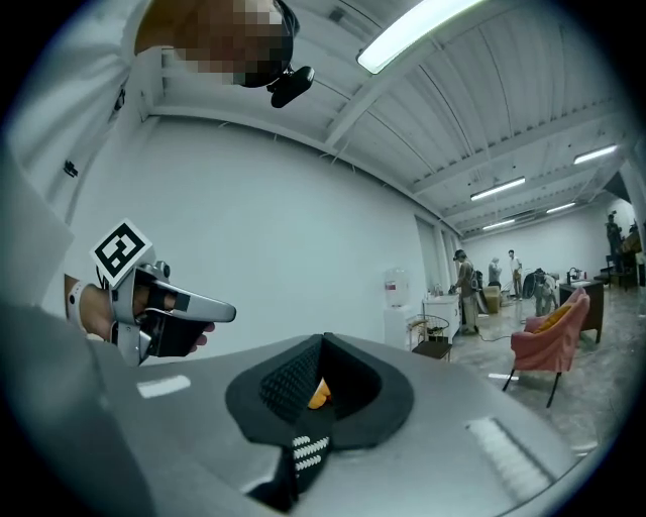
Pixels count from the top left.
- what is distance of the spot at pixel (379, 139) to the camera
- 158.8cm
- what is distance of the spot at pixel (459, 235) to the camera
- 440.9cm
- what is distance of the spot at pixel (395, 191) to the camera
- 249.1cm
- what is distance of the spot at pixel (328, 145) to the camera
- 150.1cm
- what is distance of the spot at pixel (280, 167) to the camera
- 138.3cm
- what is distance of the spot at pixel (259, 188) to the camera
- 124.1cm
